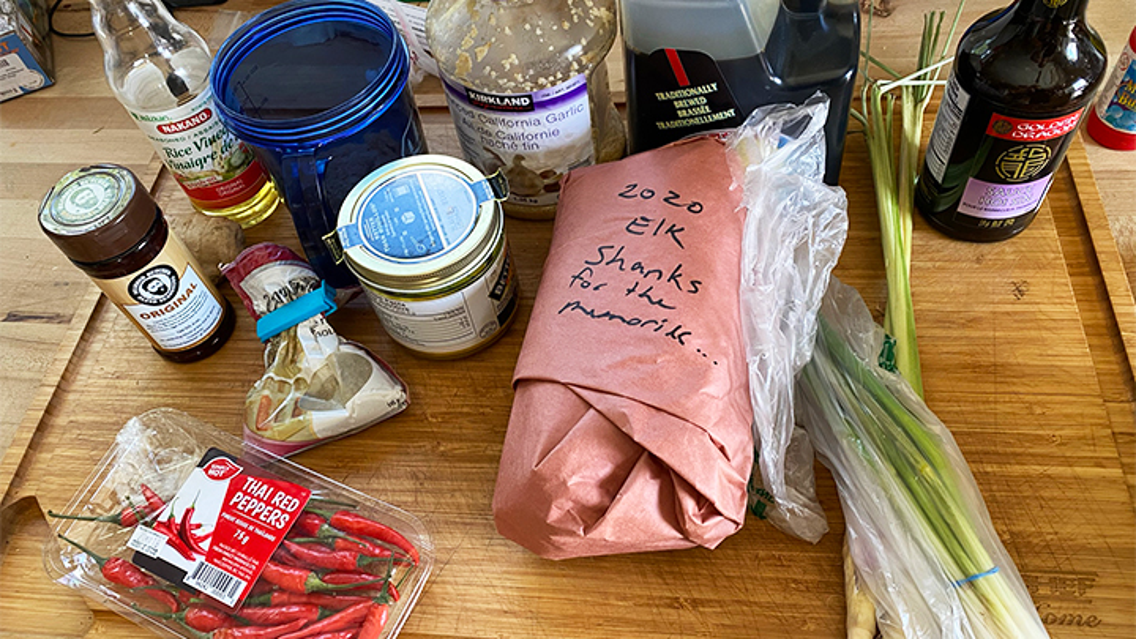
The camera's distance to the clear plastic bag located at (786, 295) comes out to 68.5 centimetres.
The distance separating the small jar with brown sauce located at (136, 261) and the clear plastic bag located at (786, 295) is roughly 38.9 centimetres.
The distance from the camera to the jar with white lid located at (433, 254) is 67.4 centimetres.
